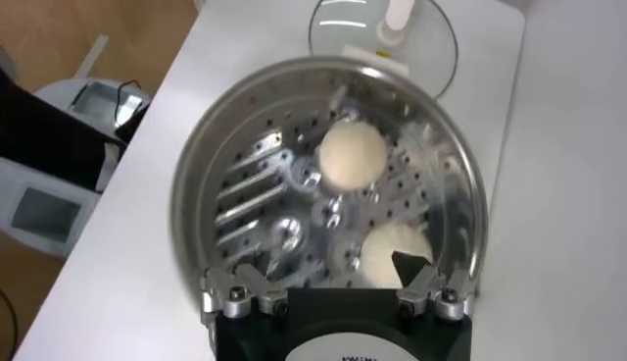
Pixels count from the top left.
Operator: Check whether pixel (229,192) lies at a greater depth than pixel (536,294). Return a boolean.
Robot: false
Operator: depth of pixel (336,307)
(Unit: cm)
Robot: 15.2 cm
Operator: Pixel (151,138) is how far from the camera (cm)?
Robot: 51.7 cm
Operator: Report the depth value at pixel (430,42). (Unit: cm)
Robot: 61.5 cm
Operator: depth check: pixel (453,246) vs pixel (516,210), which is farther
Robot: pixel (516,210)
